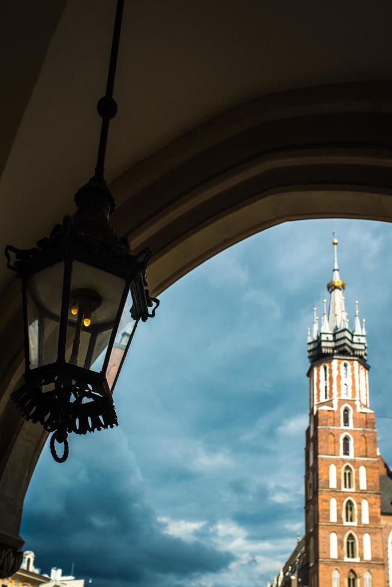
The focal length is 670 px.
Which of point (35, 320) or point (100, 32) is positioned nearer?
point (35, 320)

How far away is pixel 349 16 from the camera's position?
297cm

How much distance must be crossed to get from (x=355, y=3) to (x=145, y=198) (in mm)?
1367

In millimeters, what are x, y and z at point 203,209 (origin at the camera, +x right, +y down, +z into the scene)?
(40, -445, 3572)

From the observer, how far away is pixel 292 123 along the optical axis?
3.39 metres

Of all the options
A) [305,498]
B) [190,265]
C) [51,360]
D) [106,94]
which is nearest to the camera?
[51,360]

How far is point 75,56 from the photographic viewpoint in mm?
3152

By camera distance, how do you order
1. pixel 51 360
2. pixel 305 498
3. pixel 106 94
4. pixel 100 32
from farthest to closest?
1. pixel 305 498
2. pixel 100 32
3. pixel 106 94
4. pixel 51 360

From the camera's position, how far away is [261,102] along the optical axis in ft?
11.2

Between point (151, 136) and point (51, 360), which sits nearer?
point (51, 360)

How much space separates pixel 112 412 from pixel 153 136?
186cm

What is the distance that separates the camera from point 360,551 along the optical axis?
143 ft

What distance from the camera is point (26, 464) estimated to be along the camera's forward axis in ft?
12.5

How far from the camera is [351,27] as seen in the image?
9.86ft

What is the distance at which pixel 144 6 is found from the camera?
304cm

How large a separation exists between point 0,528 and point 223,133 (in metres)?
2.36

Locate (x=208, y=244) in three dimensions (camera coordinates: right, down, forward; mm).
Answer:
(69, -276, 3746)

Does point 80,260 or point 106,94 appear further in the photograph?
point 106,94

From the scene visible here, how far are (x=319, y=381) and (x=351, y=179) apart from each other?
163 ft

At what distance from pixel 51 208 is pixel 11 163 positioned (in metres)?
0.42

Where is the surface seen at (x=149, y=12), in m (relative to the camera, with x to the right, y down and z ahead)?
(-0.21, -1.29, 3.07)

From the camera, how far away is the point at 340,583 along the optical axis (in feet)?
140

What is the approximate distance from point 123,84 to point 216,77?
468 mm
